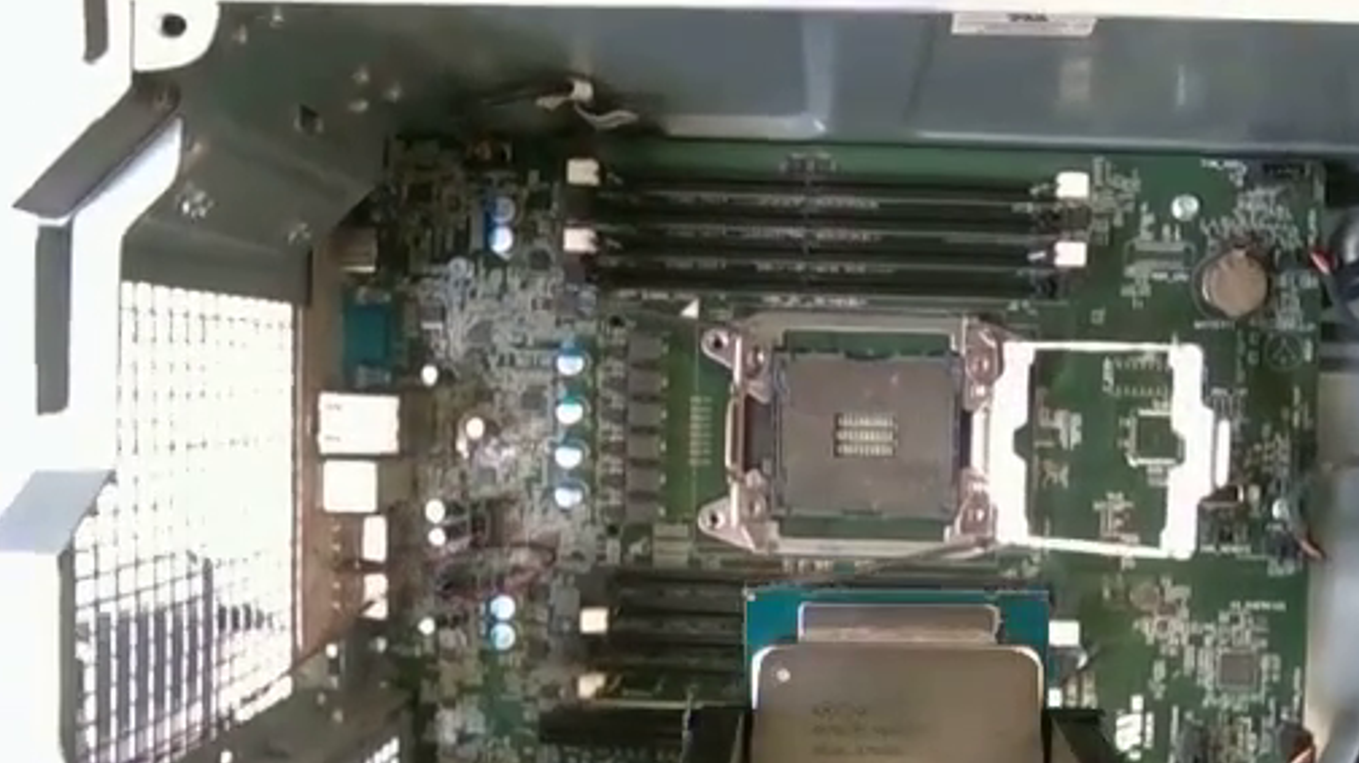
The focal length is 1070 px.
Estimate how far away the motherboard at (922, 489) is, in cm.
34.0
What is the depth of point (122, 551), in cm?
22.8
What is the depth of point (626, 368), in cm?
33.4
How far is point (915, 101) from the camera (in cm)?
28.8
